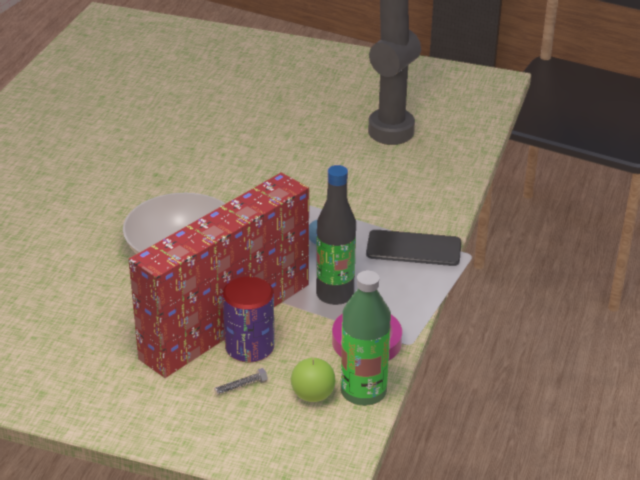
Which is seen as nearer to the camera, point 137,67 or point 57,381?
point 57,381

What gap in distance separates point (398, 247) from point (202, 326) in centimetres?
39.5

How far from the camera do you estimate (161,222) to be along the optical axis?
7.120ft

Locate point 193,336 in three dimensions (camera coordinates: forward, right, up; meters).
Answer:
(1.907, -0.184, -0.140)

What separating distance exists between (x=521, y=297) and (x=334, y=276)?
1.56m

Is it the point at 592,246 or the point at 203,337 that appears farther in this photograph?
the point at 592,246

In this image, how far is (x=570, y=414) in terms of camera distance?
3.13m

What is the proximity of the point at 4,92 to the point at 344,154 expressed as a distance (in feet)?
2.26

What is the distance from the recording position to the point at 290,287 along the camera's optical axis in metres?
2.04

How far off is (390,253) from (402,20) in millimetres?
430

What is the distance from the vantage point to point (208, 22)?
2.79 m

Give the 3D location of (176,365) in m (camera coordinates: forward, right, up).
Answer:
(1.906, -0.209, -0.182)

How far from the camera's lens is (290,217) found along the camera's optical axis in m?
1.96

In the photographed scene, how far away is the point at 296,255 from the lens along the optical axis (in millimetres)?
2014

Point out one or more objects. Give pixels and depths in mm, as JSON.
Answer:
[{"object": "bottle", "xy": [365, 343], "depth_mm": 1791}, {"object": "can", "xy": [248, 319], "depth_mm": 1877}]

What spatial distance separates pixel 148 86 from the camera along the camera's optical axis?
2569 millimetres

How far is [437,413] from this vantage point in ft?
10.25

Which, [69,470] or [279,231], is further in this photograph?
[69,470]
